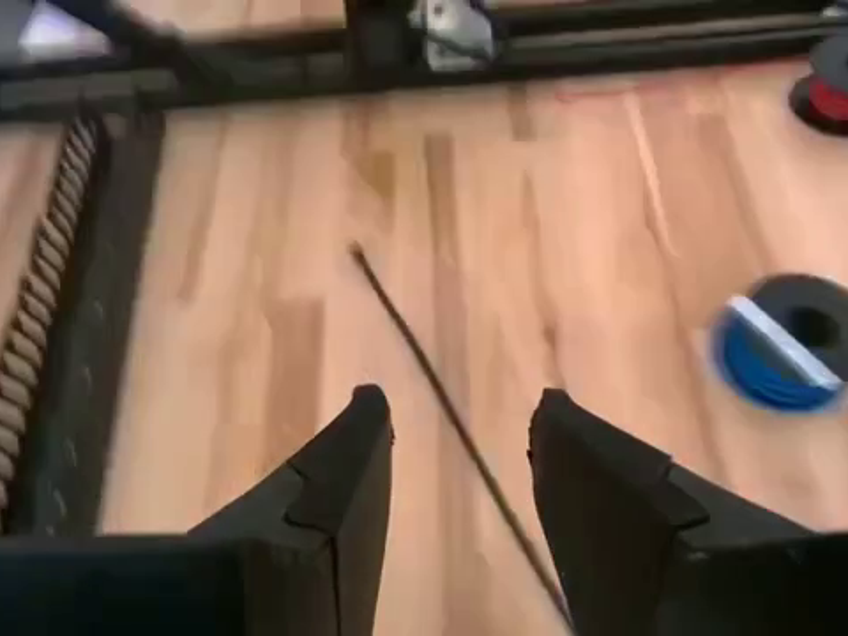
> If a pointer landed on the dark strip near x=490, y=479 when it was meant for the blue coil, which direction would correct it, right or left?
right
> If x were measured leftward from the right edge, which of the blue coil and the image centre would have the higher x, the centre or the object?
the centre
